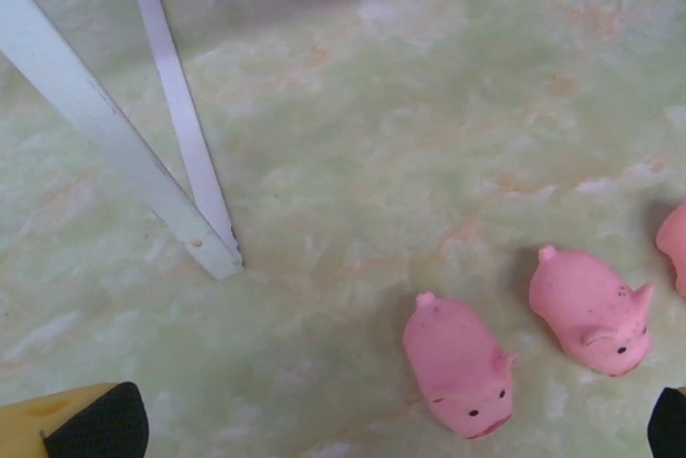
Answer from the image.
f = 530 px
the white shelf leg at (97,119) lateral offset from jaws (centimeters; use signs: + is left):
8
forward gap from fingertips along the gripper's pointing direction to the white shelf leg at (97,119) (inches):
2
